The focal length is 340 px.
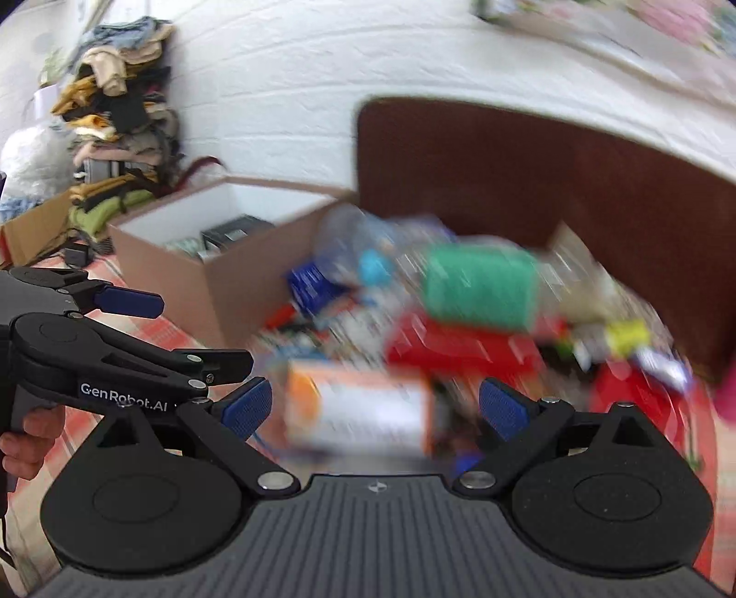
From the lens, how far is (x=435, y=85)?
346 millimetres

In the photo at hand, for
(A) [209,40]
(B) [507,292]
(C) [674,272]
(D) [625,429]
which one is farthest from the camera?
(A) [209,40]

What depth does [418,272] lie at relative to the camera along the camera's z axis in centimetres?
24.6

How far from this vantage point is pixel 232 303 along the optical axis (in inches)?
13.14

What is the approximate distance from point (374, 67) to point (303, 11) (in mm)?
159

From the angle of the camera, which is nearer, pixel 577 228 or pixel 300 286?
pixel 577 228

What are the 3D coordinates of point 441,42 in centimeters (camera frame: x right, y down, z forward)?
(7.3, -29.5, 31.3)

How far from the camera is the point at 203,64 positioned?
49.9cm

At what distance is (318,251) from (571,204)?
0.973 feet

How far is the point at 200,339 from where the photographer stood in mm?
371

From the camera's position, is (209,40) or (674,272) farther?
(209,40)

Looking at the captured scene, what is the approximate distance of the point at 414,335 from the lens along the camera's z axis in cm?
23.3

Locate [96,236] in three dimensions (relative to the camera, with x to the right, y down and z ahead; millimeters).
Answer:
(-587, -127, 533)

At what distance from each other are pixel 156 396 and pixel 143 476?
7.2 centimetres

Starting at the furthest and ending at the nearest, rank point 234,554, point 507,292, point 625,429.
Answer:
point 507,292, point 625,429, point 234,554

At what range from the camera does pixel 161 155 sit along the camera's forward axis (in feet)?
1.95

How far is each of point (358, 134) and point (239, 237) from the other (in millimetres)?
251

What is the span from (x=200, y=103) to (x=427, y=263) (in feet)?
2.06

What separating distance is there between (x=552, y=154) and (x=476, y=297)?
0.20 metres

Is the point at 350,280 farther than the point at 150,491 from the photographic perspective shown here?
Yes

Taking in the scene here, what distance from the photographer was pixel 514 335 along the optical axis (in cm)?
22.2

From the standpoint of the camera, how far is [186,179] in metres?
0.60

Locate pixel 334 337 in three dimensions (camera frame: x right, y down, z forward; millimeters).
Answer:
(-47, 43, 365)
